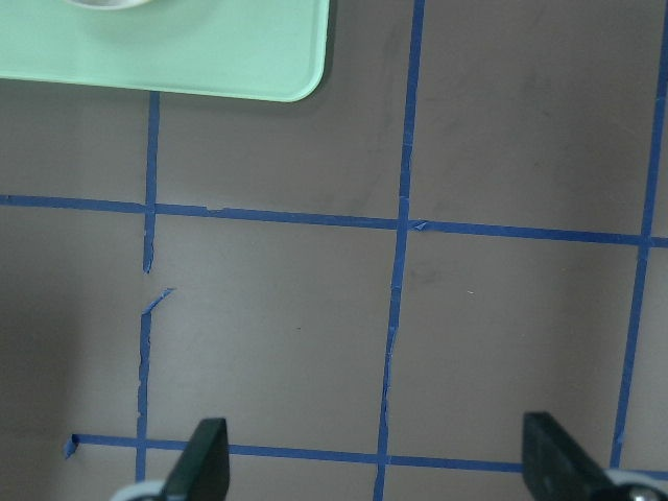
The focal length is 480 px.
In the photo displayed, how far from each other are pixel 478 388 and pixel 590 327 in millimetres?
126

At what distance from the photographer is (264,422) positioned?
49.0 cm

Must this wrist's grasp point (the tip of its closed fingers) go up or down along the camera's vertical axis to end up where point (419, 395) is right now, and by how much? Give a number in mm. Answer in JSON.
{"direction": "down", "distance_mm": 86}

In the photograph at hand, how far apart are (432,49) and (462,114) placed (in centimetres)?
6.6

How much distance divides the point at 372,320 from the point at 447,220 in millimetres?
123

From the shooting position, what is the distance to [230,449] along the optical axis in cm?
49.4

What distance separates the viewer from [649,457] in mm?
495

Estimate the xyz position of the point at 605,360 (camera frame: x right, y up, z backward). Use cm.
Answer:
(27.1, -10.9, -48.4)

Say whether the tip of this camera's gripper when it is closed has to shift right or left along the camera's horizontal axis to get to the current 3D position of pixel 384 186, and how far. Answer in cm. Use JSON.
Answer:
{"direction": "right", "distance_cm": 3.5}

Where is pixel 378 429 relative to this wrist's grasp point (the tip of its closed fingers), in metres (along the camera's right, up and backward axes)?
(0.031, -0.122, -0.331)

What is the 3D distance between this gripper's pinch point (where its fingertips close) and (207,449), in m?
0.058

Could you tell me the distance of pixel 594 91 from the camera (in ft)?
1.500

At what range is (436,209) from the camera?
1.538 ft

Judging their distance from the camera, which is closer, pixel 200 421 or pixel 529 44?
pixel 529 44

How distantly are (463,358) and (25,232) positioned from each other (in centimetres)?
44.8

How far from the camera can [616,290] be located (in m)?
0.477

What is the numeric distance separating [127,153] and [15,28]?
154 mm

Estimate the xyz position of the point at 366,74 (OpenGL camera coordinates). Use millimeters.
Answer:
(30, 167, -456)

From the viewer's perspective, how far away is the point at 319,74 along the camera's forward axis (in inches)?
17.39

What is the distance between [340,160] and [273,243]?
0.339 feet

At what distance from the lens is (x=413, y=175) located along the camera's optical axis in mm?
465

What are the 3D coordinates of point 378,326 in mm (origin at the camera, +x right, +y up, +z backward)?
(43, -73, -480)

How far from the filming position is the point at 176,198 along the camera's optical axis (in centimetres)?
46.7
